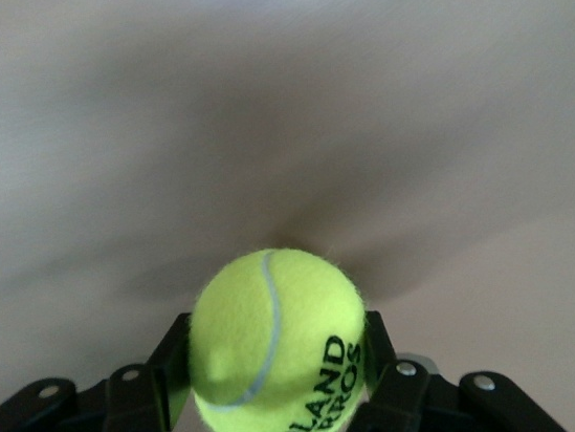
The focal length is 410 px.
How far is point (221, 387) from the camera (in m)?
0.126
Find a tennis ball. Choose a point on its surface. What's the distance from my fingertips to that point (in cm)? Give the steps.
Where the fingertips would meet: pixel (279, 329), depth ~ 16.4 cm
Tennis ball: pixel (277, 322), depth ~ 12.5 cm
Ahead = object depth - fingertip depth = 12.5 - 16.4 = -3.9 cm
Right of the fingertips ~ 0.2 cm
Down from the fingertips ~ -1.7 cm
Total distance = sqrt(ahead**2 + right**2 + down**2) = sqrt((-3.9)**2 + 0.2**2 + (-1.7)**2) = 4.3 cm
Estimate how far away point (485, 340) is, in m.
0.217
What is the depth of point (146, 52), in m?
0.155
